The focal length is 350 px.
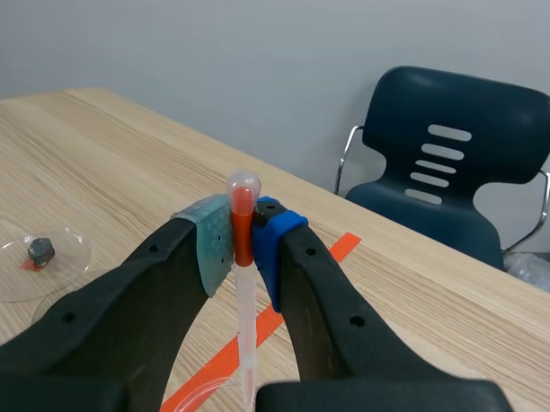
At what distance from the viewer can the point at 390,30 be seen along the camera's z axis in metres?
0.88

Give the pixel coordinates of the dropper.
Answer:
[244,303]

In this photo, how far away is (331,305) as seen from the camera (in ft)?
0.23

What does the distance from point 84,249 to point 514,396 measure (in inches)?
15.73

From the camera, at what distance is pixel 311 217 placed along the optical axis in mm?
439

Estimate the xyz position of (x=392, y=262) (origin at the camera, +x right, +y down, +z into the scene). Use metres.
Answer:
(0.128, 0.062, 0.383)

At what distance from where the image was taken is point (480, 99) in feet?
2.72

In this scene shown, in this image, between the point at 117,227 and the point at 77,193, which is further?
the point at 77,193

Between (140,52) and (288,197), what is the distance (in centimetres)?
72.3

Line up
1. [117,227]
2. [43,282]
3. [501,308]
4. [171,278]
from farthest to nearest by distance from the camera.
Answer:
1. [117,227]
2. [501,308]
3. [43,282]
4. [171,278]

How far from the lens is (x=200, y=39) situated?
927 mm

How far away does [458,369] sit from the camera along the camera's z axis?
11.12 inches

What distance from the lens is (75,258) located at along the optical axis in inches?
13.43

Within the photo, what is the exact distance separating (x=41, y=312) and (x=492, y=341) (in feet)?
1.27

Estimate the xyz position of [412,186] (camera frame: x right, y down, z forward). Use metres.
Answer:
(0.394, -0.057, 1.007)

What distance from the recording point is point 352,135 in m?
1.03

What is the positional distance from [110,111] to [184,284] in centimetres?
65.9

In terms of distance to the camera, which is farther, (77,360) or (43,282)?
(43,282)
